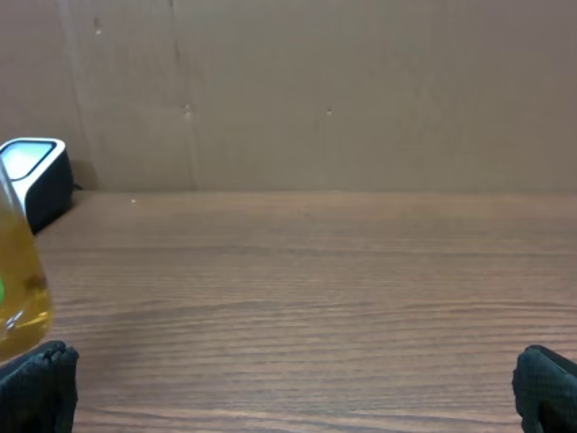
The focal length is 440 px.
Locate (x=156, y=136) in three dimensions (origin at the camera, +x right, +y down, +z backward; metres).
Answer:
(-0.184, -0.112, -0.621)

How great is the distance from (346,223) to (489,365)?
10.04 inches

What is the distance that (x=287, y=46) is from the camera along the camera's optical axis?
554 mm

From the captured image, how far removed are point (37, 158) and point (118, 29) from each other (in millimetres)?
191

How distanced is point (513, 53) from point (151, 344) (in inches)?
20.96

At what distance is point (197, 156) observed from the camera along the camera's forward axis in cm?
63.0

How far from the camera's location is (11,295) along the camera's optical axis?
9.35 inches

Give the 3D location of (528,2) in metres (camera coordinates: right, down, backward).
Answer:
(0.290, -0.259, -0.510)

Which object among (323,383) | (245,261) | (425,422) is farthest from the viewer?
(245,261)

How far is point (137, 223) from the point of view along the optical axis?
56.6cm

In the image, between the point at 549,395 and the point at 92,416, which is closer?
the point at 549,395

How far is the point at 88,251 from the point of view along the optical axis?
1.651ft

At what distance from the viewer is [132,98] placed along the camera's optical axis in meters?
0.598

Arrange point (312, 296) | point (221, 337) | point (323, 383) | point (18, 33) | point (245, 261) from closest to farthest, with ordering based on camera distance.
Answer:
point (323, 383)
point (221, 337)
point (312, 296)
point (245, 261)
point (18, 33)

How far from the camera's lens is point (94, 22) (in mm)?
556

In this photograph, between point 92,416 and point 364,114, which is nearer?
point 92,416

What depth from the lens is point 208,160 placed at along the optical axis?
0.632 meters

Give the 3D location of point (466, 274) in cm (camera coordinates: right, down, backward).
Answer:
(18.1, 5.9, -44.1)

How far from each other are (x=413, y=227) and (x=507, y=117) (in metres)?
0.207

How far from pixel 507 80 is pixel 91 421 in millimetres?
579

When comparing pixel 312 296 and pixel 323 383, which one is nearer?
pixel 323 383

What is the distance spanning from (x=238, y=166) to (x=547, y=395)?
0.573 metres

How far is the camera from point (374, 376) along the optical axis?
32.8 cm
